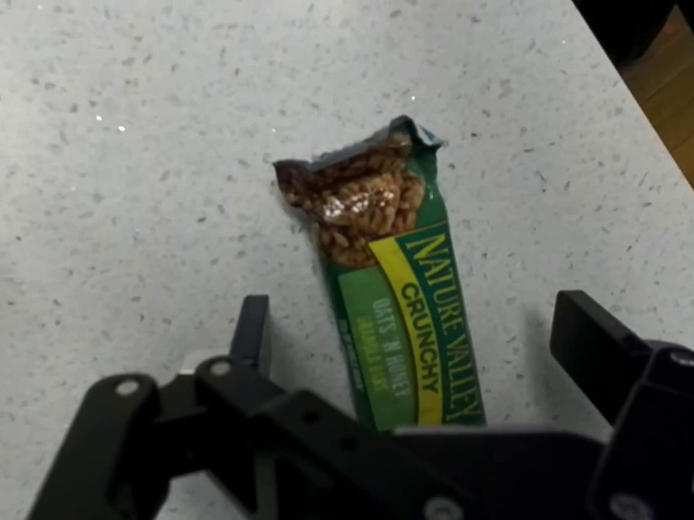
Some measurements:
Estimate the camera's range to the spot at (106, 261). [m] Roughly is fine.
0.17 m
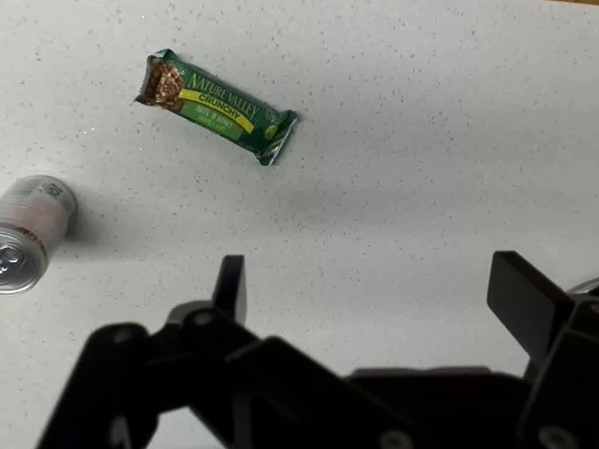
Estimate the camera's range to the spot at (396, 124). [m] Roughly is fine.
0.44 m
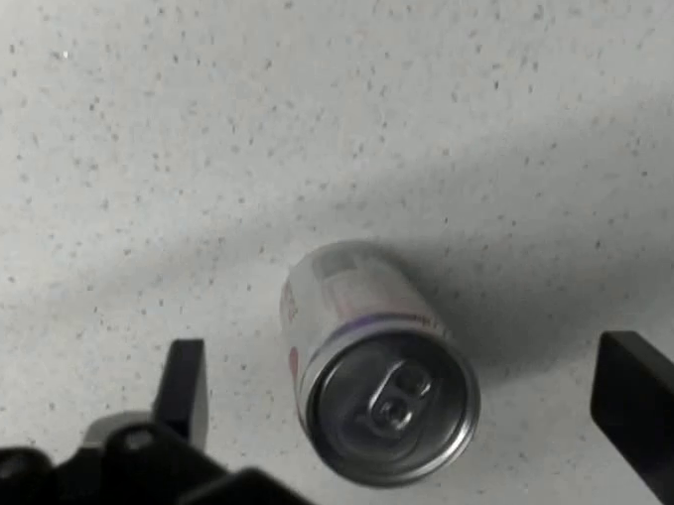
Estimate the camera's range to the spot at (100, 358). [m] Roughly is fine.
0.31 m
